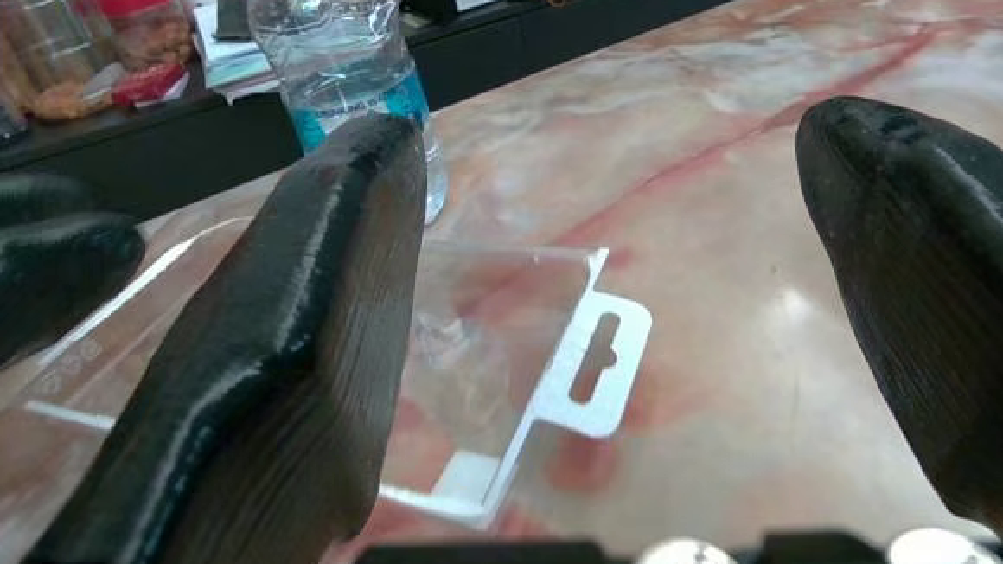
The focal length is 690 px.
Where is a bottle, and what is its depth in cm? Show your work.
Pixel: (324, 4)
Opposite edges: (275, 73), (402, 39)
Span in the image = sqrt((402 - 275)**2 + (73 - 39)**2) = 131 px
Actual span ~ 4.7 cm
Depth = focal length * actual span / span in the image = 690 * 4.7 / 131 = 24.8 cm
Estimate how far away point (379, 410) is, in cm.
7.4
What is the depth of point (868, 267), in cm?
7.9
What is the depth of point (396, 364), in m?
0.083
